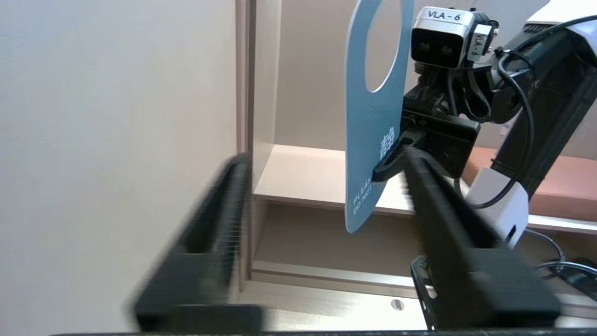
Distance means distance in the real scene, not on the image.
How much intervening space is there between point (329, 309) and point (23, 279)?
41.11 inches

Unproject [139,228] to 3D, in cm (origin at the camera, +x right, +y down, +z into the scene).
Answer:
(-20.6, 7.1, 38.8)

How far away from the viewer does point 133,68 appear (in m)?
0.352

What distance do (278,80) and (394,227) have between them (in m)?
0.914

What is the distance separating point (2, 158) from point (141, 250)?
22.0cm

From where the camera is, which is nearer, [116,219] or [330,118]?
[116,219]

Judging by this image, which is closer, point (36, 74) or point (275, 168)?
point (36, 74)

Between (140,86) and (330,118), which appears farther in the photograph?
(330,118)

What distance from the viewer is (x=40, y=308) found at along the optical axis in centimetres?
24.6

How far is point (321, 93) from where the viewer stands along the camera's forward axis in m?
1.344

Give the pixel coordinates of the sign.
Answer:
(369, 108)

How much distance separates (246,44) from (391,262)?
104.4 cm

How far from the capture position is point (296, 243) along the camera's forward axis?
4.340ft

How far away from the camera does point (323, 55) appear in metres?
1.275

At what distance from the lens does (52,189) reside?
25.0 cm

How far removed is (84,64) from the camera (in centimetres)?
27.4

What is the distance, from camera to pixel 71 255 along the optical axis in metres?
0.274

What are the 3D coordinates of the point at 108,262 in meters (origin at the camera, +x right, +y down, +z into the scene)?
(-0.209, 0.098, 0.330)
